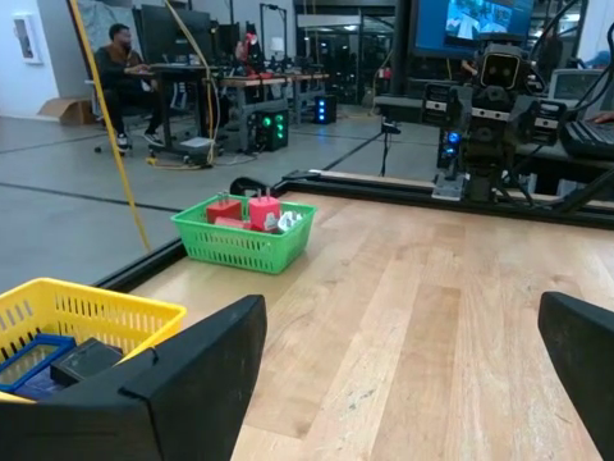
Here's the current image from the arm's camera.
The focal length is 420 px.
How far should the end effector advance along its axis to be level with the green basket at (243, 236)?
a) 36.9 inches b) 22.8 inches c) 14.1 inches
c) 14.1 inches
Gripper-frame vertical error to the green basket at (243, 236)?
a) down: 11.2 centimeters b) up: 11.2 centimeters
a) down: 11.2 centimeters
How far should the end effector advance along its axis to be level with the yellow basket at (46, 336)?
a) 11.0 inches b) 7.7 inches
b) 7.7 inches
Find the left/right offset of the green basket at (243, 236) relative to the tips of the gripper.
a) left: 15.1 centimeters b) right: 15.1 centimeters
a) left: 15.1 centimeters
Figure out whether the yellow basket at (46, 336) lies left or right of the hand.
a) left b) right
a) left
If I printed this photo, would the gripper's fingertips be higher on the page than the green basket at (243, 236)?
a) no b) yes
a) no
